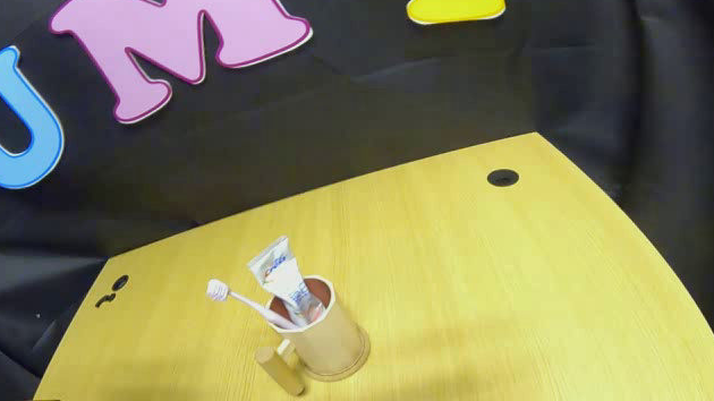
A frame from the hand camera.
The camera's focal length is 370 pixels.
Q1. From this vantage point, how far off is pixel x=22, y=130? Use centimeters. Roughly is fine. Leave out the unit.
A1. 46

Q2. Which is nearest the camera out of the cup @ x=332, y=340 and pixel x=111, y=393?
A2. cup @ x=332, y=340

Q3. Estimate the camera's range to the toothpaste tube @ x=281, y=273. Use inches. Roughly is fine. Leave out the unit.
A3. 13

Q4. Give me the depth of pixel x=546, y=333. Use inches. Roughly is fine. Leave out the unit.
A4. 12

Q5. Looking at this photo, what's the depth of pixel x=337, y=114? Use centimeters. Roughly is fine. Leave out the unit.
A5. 60

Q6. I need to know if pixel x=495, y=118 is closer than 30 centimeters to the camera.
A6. No

